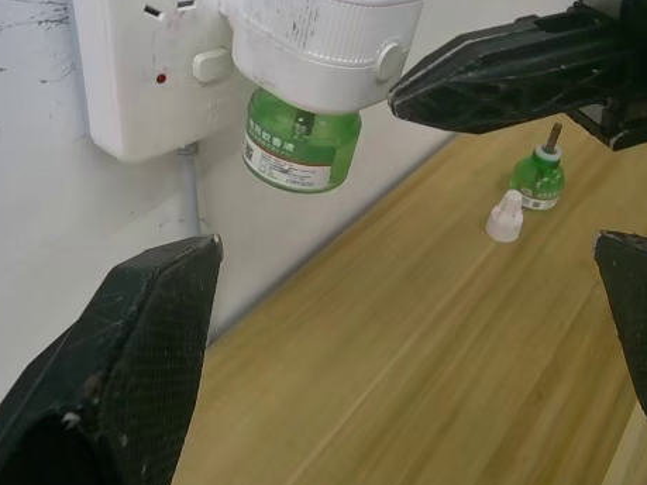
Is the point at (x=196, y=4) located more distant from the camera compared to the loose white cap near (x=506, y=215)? no
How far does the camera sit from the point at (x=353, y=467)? I'd estimate 32.0 cm.
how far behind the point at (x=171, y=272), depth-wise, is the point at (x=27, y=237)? Something like 14.5 cm.
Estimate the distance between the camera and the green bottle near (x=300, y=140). Its depth is about 19.5 cm.
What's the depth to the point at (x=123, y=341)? I'd estimate 6.9 cm.
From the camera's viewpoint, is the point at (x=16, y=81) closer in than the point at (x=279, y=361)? yes
